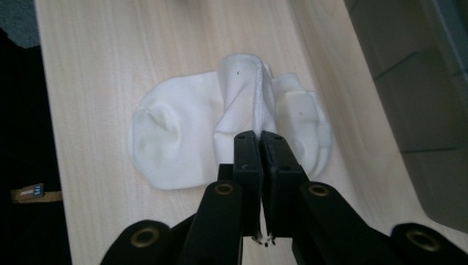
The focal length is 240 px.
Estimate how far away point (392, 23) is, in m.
0.150
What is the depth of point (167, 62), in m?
0.191
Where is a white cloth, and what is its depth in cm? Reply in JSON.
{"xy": [200, 107], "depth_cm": 18.5}
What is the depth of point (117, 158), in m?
0.180
